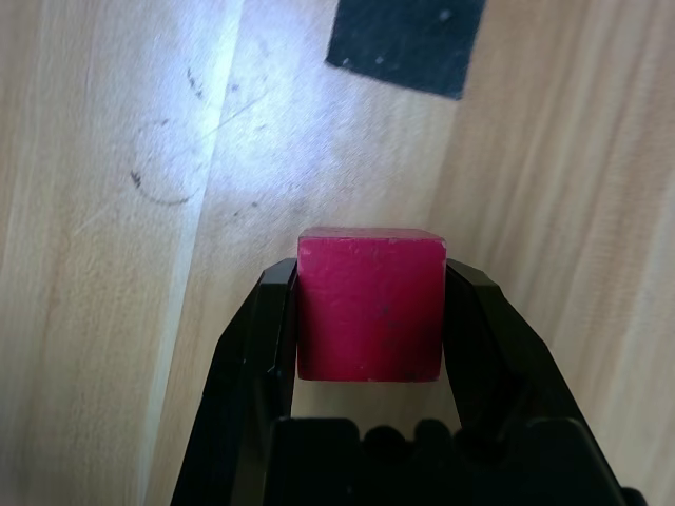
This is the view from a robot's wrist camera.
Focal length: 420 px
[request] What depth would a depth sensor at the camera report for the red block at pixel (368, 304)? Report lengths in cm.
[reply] 11.3 cm.
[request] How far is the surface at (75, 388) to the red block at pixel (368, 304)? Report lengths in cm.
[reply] 12.7 cm.
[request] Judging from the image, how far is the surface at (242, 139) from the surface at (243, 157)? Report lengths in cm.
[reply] 0.6 cm.
